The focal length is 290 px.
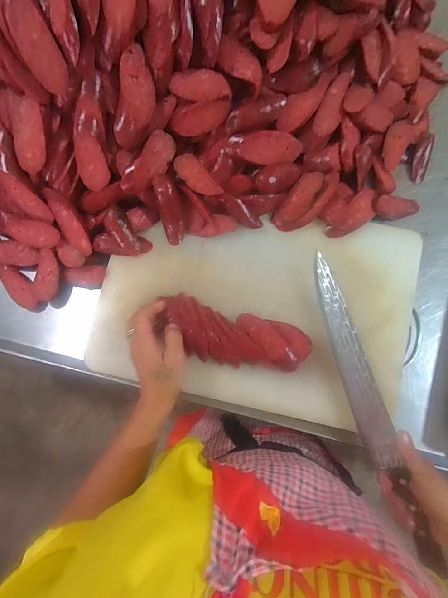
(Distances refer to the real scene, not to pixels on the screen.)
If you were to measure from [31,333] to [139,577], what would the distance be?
0.399 m

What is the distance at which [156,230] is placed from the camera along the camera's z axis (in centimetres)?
45.8

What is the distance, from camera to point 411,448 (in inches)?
13.07

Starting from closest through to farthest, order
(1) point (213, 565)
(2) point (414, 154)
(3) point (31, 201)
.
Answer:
(1) point (213, 565), (3) point (31, 201), (2) point (414, 154)

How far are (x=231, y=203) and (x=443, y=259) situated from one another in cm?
32.8

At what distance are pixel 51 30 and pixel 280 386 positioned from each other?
486mm

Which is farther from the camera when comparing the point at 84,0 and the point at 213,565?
the point at 84,0

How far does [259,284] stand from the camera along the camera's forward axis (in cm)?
42.3

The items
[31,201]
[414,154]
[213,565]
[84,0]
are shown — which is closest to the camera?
[213,565]

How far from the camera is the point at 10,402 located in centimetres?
122.1

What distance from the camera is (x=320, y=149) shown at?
43.6cm

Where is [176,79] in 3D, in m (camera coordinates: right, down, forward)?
(-0.056, -0.259, 0.391)

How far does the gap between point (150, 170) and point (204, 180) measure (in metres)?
0.073

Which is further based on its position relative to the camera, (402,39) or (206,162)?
(402,39)

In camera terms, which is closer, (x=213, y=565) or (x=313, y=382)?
(x=213, y=565)

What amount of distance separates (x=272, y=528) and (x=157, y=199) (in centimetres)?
39.8

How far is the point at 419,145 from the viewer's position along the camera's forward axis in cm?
47.6

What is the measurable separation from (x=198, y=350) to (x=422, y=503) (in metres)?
0.318

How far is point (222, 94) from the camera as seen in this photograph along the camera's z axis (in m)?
0.387

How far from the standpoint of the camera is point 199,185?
1.378 ft

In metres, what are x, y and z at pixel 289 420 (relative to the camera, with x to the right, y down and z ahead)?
(0.092, 0.171, 0.391)

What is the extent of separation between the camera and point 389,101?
0.474m

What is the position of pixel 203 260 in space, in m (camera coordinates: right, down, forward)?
(-0.029, -0.054, 0.445)
